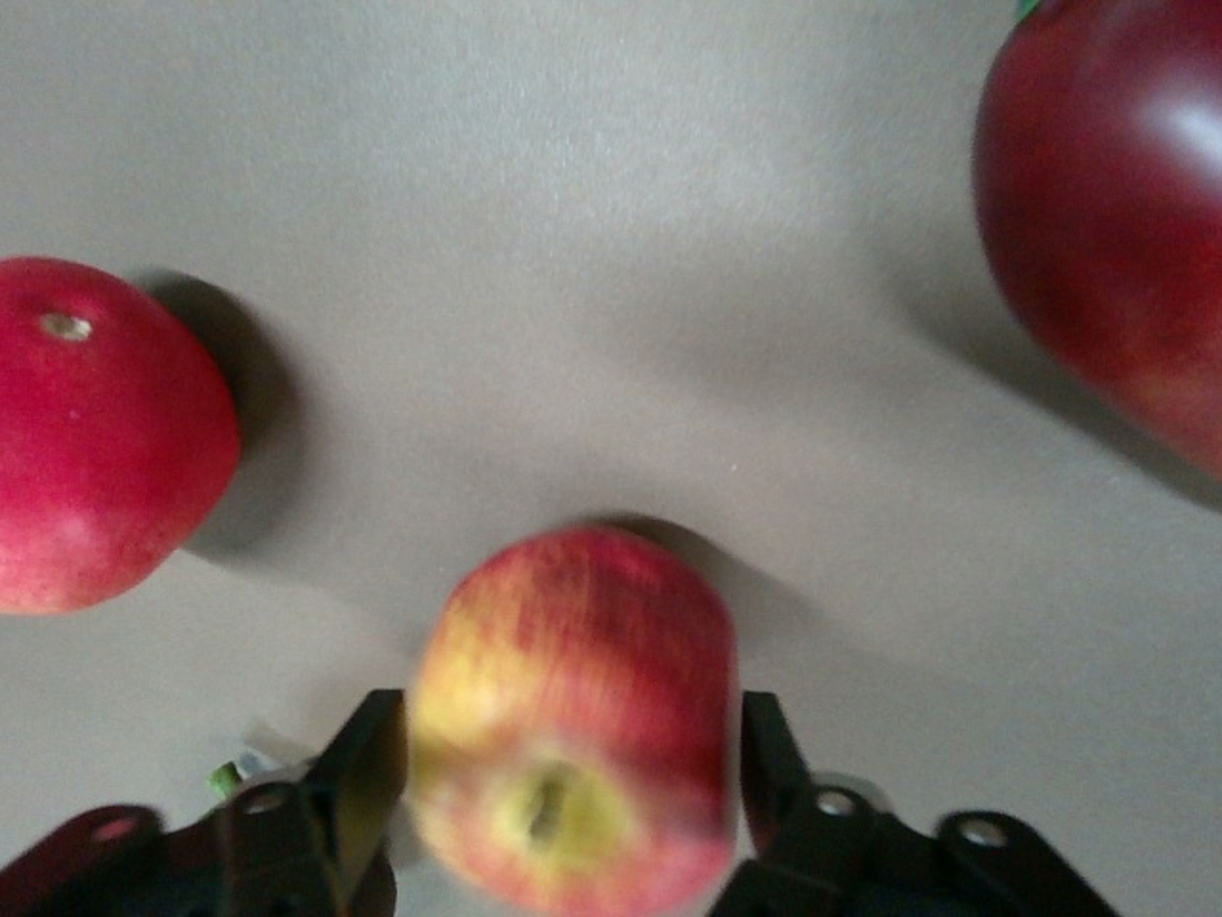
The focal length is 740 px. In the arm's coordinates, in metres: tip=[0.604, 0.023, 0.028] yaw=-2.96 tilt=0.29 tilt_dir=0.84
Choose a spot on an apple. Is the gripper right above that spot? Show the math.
Apple: pixel (575, 726)
Going straight down, the gripper lands at: (570, 746)
Gap right in the picture ≈ 0.011 m
Gap up in the picture ≈ 0.029 m
Picture right, in the arm's axes = (cos(yaw), sin(yaw)) = (cos(-2.96), sin(-2.96)) = (-0.984, -0.181)
Picture up, in the arm's axes = (-sin(yaw), cos(yaw)) = (0.181, -0.984)
Move = gap right × picture right + gap up × picture up = 0.011 × (-0.984, -0.181) + 0.029 × (0.181, -0.984) = (-0.006, -0.031) m
Goal = tip + move = (0.604, 0.023) + (-0.006, -0.031) = (0.598, -0.008) m
Length of the move = √((-0.006)² + (-0.031)²) = 0.032 m
Lined up (within 0.02 m)? 0.032 ≥ 0.02, so no
